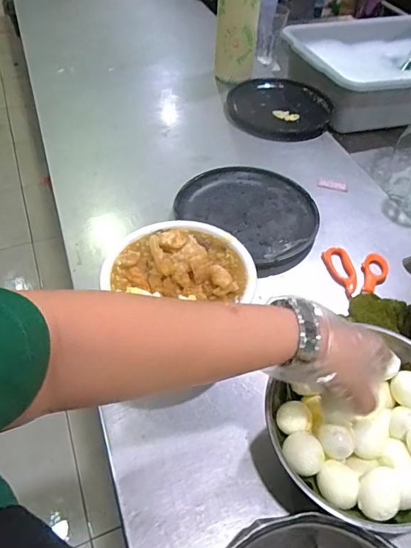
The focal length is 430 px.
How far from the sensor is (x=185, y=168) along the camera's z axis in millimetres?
867

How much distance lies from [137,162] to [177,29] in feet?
2.20

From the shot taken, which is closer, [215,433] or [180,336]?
[180,336]

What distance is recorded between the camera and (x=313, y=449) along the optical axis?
438 mm

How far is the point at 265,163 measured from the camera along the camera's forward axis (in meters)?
0.89

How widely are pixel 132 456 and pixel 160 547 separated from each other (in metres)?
0.10

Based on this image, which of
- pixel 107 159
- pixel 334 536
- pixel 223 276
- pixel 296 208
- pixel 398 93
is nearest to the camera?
pixel 334 536

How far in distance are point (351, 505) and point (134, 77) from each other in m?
1.08

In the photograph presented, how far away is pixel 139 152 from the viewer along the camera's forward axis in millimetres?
901

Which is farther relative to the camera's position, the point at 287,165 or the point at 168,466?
the point at 287,165

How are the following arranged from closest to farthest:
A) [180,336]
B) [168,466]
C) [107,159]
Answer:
[180,336]
[168,466]
[107,159]

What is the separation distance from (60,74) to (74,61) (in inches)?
2.61

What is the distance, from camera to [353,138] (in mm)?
1118

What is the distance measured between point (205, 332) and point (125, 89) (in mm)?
929

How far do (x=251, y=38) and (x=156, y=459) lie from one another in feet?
3.22

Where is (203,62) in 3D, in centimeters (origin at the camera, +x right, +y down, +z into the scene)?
(-0.4, -58.7, 120.0)

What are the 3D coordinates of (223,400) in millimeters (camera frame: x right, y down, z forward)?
(23, 159, 545)

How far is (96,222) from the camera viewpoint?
0.77 m

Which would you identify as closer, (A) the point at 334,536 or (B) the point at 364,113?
(A) the point at 334,536

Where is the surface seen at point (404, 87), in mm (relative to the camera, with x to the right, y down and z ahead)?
(485, -454, 1029)

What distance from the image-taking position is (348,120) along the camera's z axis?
1.12 metres

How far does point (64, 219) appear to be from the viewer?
0.78 metres

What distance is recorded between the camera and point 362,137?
1120 mm
